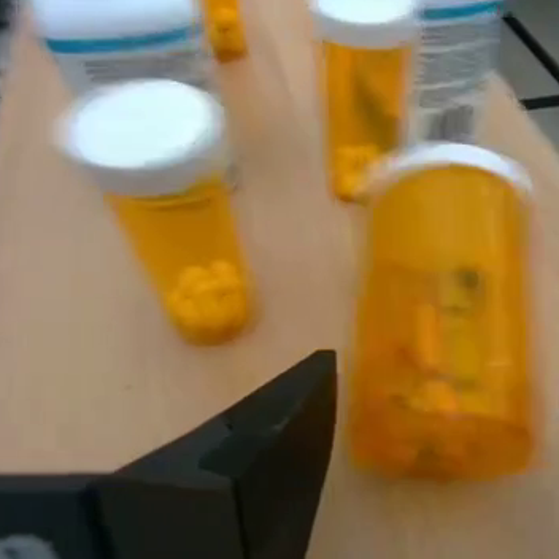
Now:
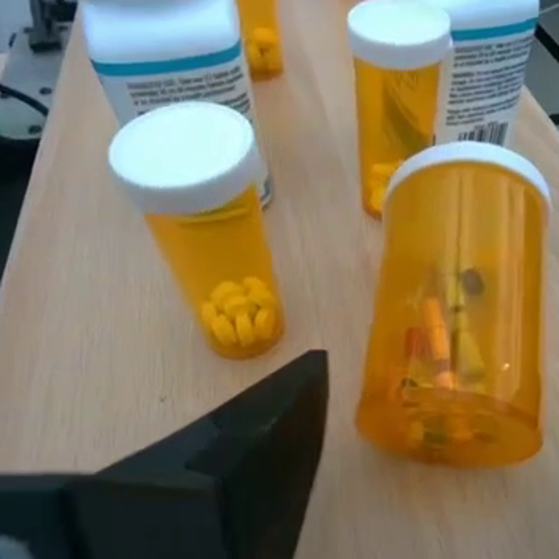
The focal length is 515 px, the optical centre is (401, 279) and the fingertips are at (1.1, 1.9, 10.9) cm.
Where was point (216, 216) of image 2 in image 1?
[181, 199]
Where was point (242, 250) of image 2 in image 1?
[209, 233]
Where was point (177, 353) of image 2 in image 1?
[140, 339]
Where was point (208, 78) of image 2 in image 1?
[168, 57]
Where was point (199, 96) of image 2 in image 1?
[159, 74]
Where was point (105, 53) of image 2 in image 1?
[59, 29]
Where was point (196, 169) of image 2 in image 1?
[158, 149]
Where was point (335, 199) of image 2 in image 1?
[303, 183]
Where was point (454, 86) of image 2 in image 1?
[423, 68]
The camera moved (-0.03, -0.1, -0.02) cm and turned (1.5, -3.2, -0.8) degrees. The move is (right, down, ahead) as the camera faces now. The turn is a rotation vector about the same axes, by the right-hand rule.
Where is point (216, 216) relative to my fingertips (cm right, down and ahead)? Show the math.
Match in image 1: (181, 199)
Lens distortion: small
Without the rotation = (181, 199) rotated by (-1.5, 3.2, 0.8) degrees = (216, 212)
Shift in y = 212 - 216 = -4 px, too small to triangulate
Estimated depth ~ 9.7 cm
Right of the camera = (x - centre x) * depth / focal length = (216 - 401) * 9.7 / 515 = -3.5 cm
Down from the camera = (y - centre y) * depth / focal length = (216 - 279) * 9.7 / 515 = -1.2 cm
Offset = (right, down, depth) - fingertips = (-3.5, -1.2, 9.7) - (1.1, 1.9, 10.9) = (-4.6, -3.1, -1.2) cm
Between the fingers? no
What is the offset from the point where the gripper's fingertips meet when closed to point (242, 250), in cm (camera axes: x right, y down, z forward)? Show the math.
Match in image 1: (209, 233)
Lens distortion: small
Without the rotation = (209, 233) rotated by (-1.5, 3.2, 0.8) degrees = (242, 245)
Shift in y = 245 - 250 = -5 px, too small to triangulate
Estimated depth ~ 11.0 cm
Right of the camera = (x - centre x) * depth / focal length = (242 - 401) * 11.0 / 515 = -3.4 cm
Down from the camera = (y - centre y) * depth / focal length = (250 - 279) * 11.0 / 515 = -0.6 cm
Offset = (right, down, depth) - fingertips = (-3.4, -0.6, 11.0) - (1.1, 1.9, 10.9) = (-4.5, -2.5, 0.1) cm
Between the fingers? no
